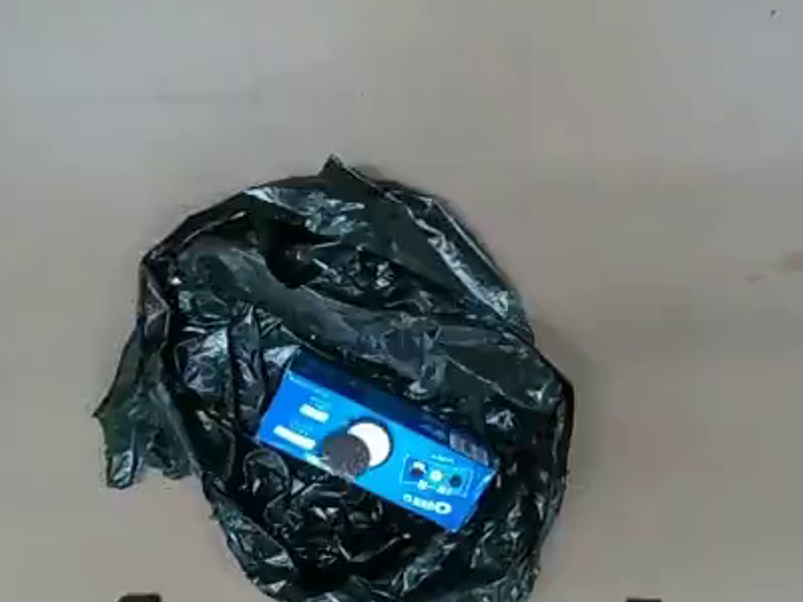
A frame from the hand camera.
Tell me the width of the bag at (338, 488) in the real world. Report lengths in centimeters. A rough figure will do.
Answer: approximately 37 cm
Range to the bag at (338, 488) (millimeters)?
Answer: approximately 648 mm
